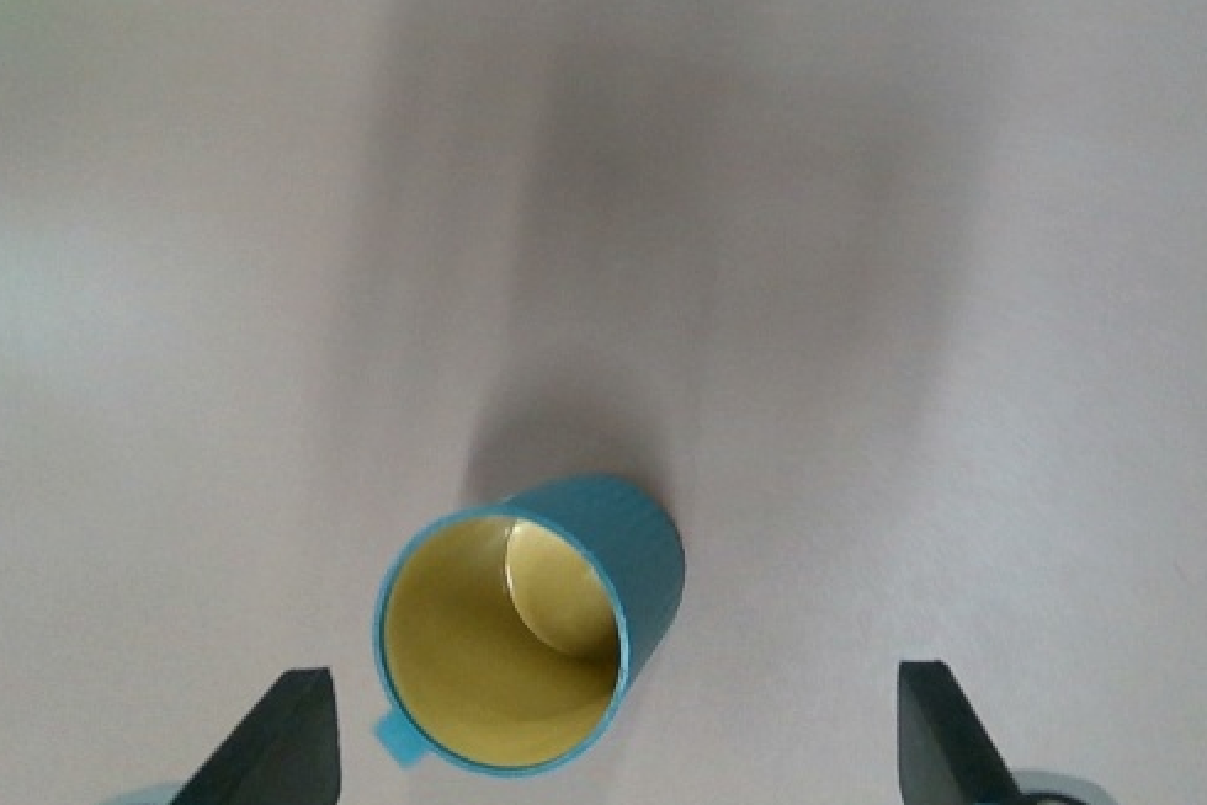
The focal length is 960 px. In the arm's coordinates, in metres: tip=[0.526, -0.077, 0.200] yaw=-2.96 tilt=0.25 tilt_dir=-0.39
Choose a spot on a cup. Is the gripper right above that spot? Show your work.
Cup: pixel (523, 611)
Spot straight below the gripper: (761, 497)
Gap right in the image ~ -0.092 m
Gap up in the image ~ -0.044 m
Image right, in the arm's axes = (cos(yaw), sin(yaw)) = (cos(-2.96), sin(-2.96)) = (-0.984, -0.181)
Image up, in the arm's axes = (-sin(yaw), cos(yaw)) = (0.181, -0.984)
Move = gap right * image right + gap up * image up = -0.092 * (-0.984, -0.181) + (-0.044) * (0.181, -0.984) = (0.083, 0.060) m
New position = tip + move = (0.526, -0.077) + (0.083, 0.060) = (0.609, -0.017) m
Length of the move = sqrt(0.083**2 + 0.060**2) = 0.102 m
Lined up (within 0.02 m)? 0.102 >= 0.02, so no
